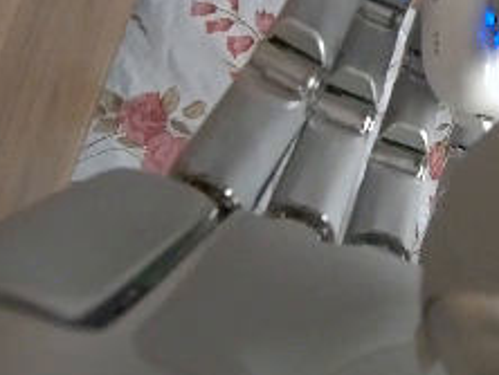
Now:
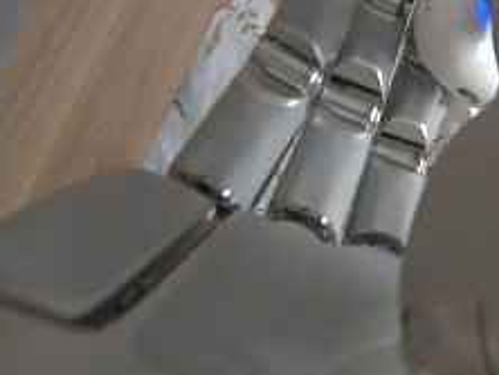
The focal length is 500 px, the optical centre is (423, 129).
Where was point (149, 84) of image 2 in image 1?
[99, 0]
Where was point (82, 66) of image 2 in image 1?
out of view
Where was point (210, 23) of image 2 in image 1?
out of view
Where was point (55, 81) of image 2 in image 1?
out of view
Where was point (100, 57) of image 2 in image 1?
out of view
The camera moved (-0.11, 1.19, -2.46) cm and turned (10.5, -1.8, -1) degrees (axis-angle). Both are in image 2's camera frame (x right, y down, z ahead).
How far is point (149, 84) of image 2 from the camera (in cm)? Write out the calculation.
Same point in image 1: (99, 0)
Lens distortion: small, but non-square pixels can throw off triangulation
Depth by eye ~ 42.7 cm
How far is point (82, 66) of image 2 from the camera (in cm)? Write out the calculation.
Same point in image 1: out of view, so can't triangulate
Depth by eye ~ 31.8 cm
